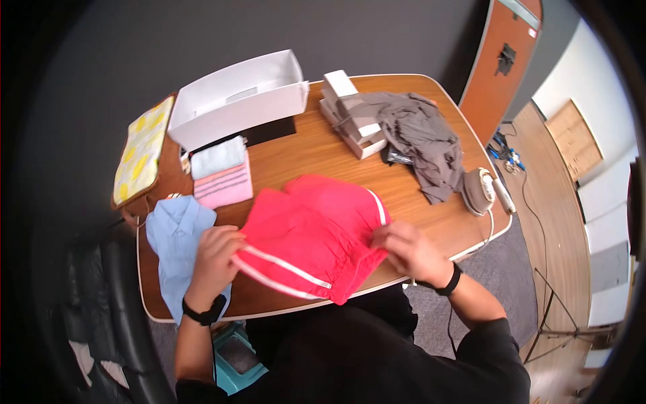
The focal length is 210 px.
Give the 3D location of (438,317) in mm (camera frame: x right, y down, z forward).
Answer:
(667, 671, 1010)

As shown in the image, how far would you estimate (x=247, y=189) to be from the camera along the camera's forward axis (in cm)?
52.4

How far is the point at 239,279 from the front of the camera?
0.476 m

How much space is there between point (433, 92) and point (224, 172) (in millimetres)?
828

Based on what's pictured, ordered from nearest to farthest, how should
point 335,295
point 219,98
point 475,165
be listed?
point 335,295, point 219,98, point 475,165

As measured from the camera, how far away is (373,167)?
21.88 inches

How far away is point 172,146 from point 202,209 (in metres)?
0.202

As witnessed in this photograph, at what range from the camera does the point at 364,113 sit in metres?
0.502

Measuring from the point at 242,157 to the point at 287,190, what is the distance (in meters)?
0.175

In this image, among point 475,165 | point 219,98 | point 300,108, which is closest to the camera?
point 300,108

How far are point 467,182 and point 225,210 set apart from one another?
0.685m

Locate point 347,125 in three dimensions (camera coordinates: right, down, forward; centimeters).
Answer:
(4.8, -22.4, 52.7)

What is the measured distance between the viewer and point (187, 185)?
19.56 inches

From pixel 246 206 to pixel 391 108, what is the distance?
47.7cm

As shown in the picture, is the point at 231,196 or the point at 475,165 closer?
the point at 231,196

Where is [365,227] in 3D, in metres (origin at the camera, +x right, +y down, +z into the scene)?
(0.073, 0.040, 0.424)

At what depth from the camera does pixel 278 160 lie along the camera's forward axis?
0.564 meters

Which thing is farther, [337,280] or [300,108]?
[300,108]

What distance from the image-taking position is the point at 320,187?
1.634 ft

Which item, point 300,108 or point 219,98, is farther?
point 219,98

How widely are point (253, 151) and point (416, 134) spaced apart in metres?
0.479

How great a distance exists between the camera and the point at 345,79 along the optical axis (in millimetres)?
503

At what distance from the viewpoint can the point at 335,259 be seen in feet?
1.206
